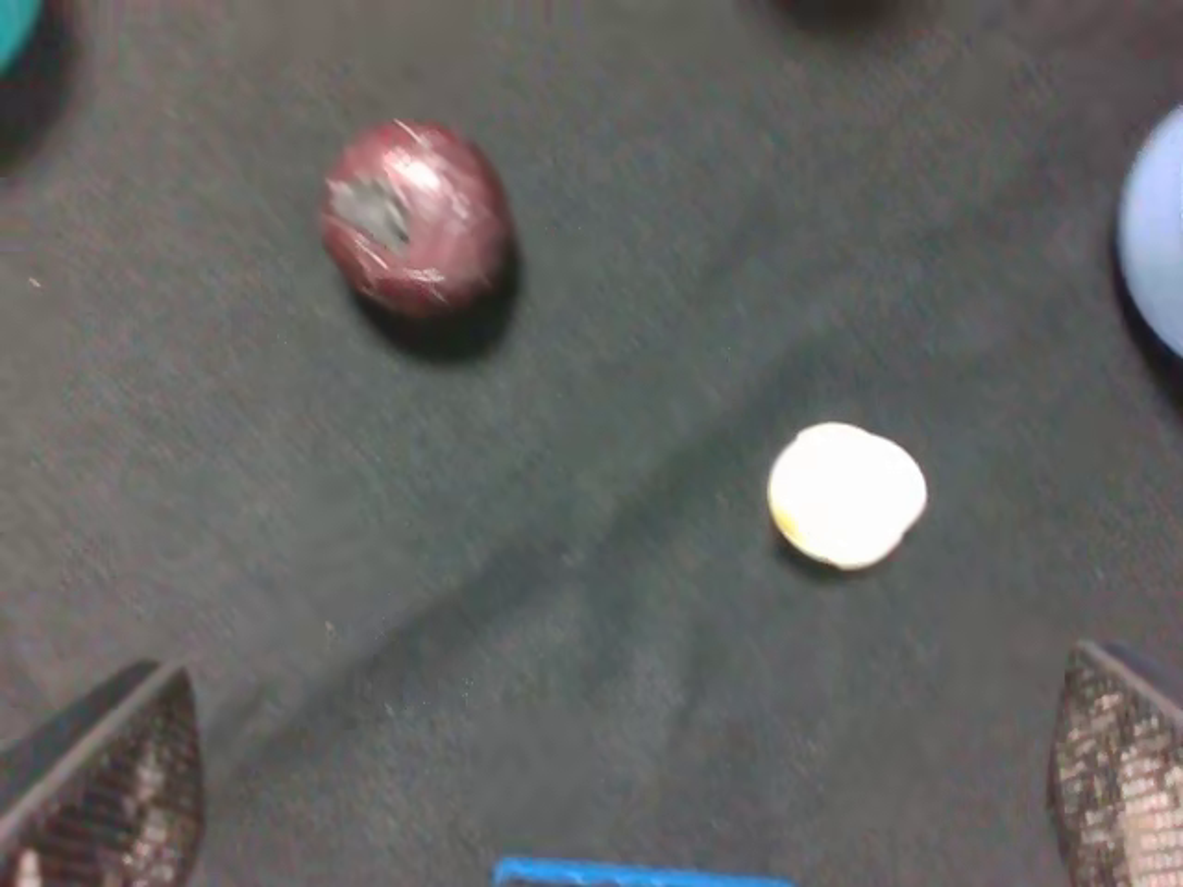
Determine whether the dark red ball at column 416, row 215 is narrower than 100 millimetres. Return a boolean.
True
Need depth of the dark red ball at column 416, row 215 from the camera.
Roughly 0.337 metres.
